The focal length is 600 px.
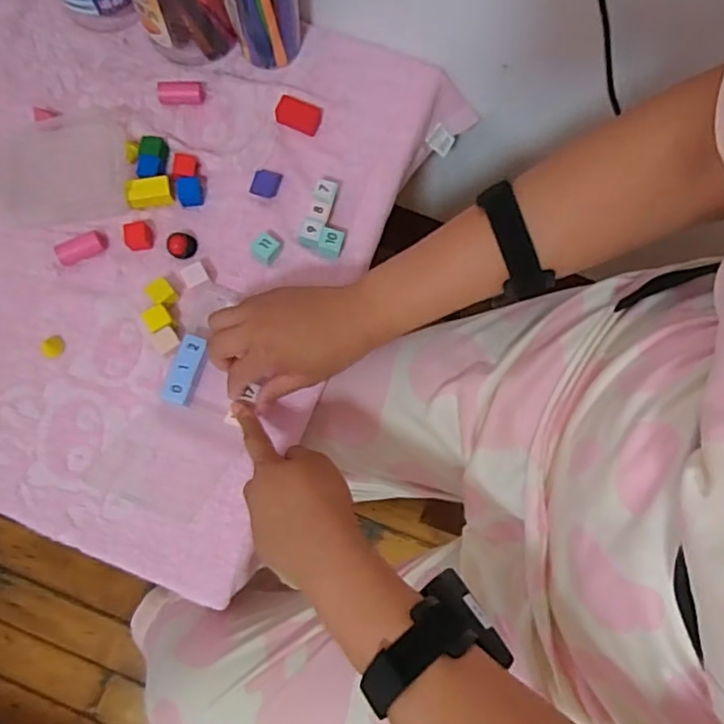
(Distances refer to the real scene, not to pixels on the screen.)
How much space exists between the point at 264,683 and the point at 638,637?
0.988 feet

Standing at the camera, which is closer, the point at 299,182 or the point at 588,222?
the point at 588,222

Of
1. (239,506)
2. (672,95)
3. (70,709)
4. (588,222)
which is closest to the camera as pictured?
(672,95)

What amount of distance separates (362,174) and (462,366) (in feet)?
0.741

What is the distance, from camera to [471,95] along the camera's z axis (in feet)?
2.152

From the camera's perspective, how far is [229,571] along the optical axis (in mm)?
523

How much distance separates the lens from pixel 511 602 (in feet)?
1.494

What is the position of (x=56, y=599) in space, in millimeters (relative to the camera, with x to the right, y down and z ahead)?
(-532, 414, 1027)

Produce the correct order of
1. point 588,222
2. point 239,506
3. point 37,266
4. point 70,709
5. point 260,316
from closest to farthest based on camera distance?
point 588,222 → point 260,316 → point 239,506 → point 37,266 → point 70,709

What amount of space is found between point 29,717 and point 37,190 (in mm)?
891

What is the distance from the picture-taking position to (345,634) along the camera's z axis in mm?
357

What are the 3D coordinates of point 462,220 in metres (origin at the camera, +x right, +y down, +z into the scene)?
(0.071, -0.100, 0.430)

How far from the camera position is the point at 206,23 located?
2.032ft

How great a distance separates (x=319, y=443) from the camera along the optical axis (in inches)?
22.27

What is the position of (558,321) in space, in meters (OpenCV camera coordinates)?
(0.161, -0.033, 0.498)

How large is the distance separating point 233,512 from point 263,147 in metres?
0.358

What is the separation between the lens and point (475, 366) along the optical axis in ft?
1.660

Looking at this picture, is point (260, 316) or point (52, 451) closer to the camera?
point (260, 316)

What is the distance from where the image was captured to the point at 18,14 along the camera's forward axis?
65.5cm

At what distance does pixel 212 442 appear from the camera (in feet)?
1.776

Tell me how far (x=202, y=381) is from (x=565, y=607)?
0.354 metres

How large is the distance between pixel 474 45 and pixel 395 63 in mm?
91

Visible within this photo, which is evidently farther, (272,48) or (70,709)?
(70,709)
